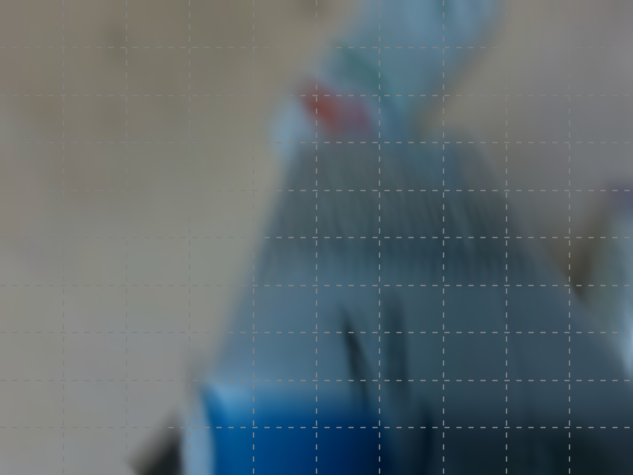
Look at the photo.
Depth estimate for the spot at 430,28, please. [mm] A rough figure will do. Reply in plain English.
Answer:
From the look of it, the spot at 430,28 is 339 millimetres from the camera.
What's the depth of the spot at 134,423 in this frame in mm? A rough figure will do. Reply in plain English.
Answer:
Relative to the camera, the spot at 134,423 sits at a depth of 342 millimetres.
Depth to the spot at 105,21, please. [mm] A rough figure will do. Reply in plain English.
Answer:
The spot at 105,21 lies at roughly 319 millimetres from the camera.
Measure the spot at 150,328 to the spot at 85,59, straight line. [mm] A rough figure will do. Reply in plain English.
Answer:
The direct distance between the spot at 150,328 and the spot at 85,59 works out to 121 millimetres.
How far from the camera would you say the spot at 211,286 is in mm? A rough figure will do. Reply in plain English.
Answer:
Along the camera's viewing axis, the spot at 211,286 is 343 millimetres out.
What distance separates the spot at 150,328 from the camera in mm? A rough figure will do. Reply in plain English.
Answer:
The spot at 150,328 appears at a camera distance of 338 millimetres.
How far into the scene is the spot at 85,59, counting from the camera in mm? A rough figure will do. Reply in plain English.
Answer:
The spot at 85,59 appears at a camera distance of 319 millimetres.
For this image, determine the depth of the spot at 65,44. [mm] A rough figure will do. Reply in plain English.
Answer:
The spot at 65,44 appears at a camera distance of 316 millimetres.
